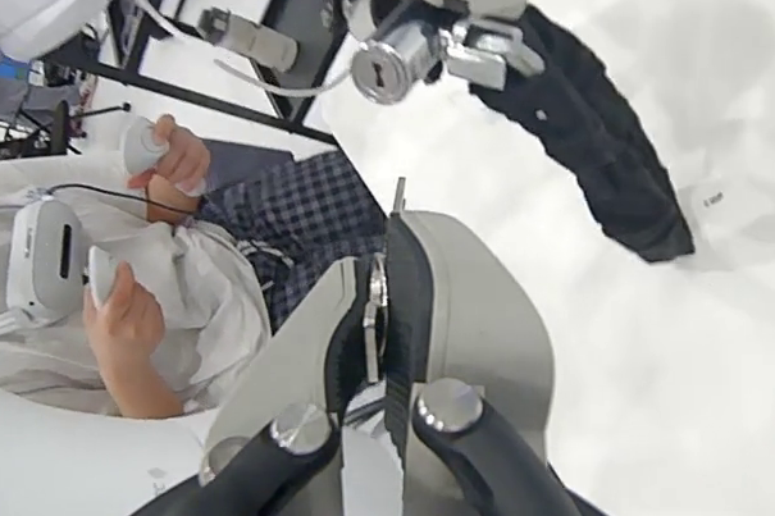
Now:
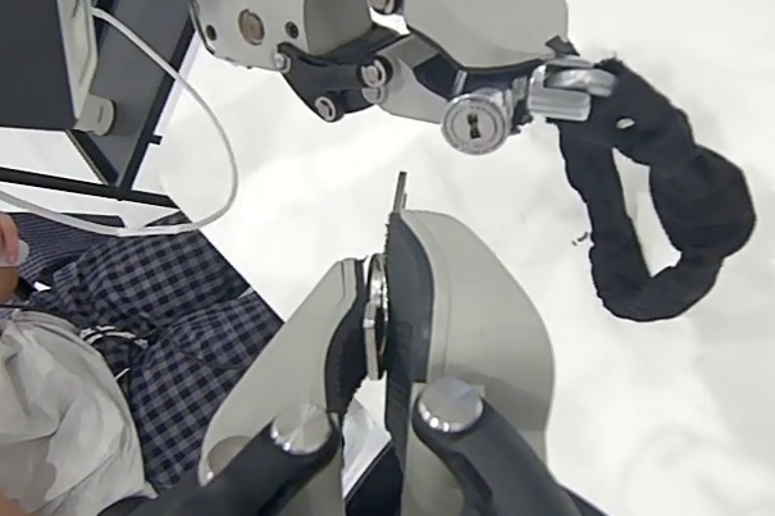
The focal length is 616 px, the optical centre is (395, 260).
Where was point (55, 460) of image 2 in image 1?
[202, 350]
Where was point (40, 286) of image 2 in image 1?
[211, 199]
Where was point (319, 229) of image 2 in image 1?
[454, 169]
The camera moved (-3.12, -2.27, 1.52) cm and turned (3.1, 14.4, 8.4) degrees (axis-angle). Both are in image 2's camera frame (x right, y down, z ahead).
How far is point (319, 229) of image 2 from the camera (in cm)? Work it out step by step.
In image 1: (454, 169)
Lens distortion: small
With the camera's turn undone = (454, 169) rotated by (-3.1, -14.4, -8.4) degrees = (287, 206)
Parallax in x = 287 - 319 = -32 px
Pixels from centre = 287 - 395 = -108 px
Depth = (focal length * move right - pixels from centre * move ahead) / parallax = (616 * (-3.12) - (-108) * 1.52) / (-32) = (-1921.92 - (-164.16)) / (-32) = -1757.76 / (-32) = 54.9 cm
